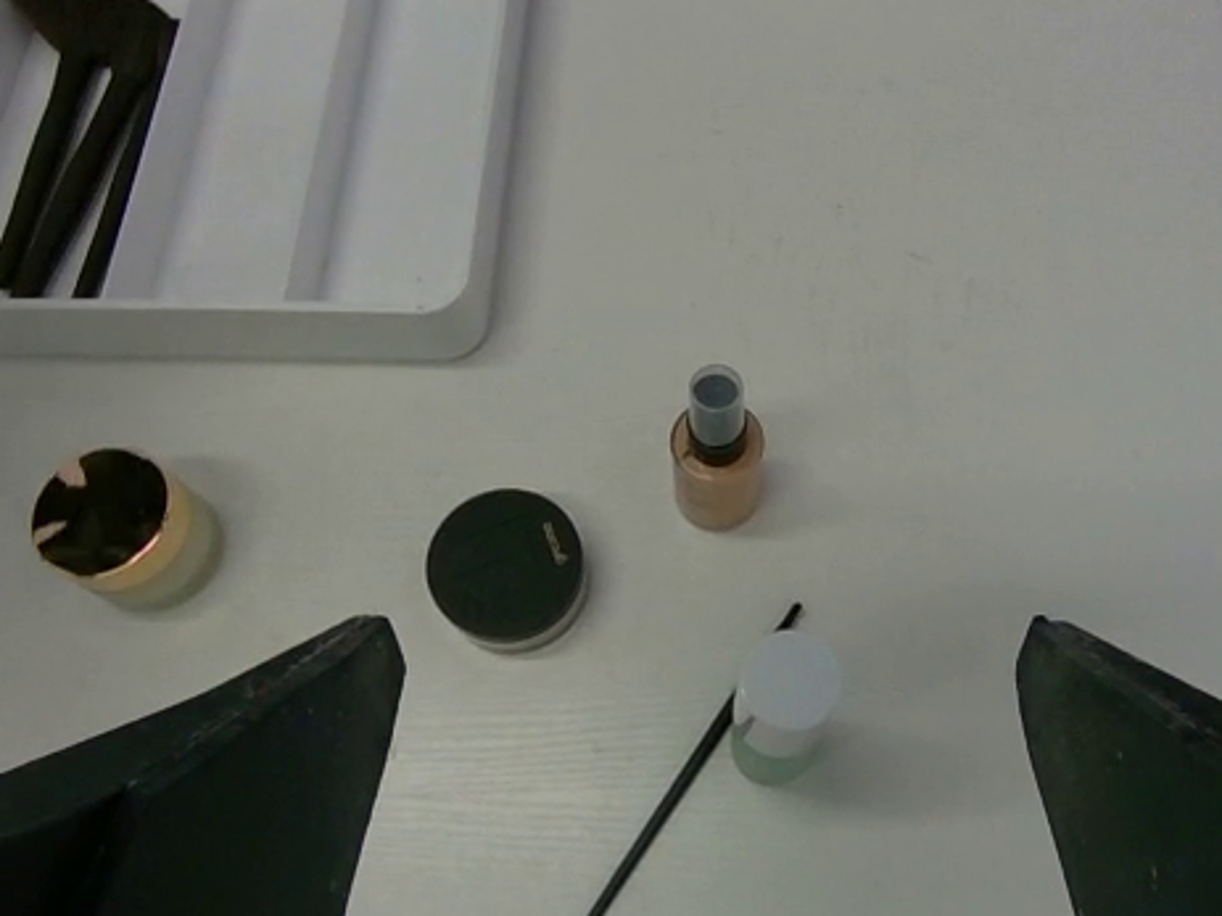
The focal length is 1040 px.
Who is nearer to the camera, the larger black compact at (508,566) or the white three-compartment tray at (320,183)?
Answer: the larger black compact
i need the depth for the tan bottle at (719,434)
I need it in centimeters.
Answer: about 37.3 centimeters
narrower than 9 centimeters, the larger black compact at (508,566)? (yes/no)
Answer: yes
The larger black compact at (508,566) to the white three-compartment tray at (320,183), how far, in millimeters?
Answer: about 224 millimeters
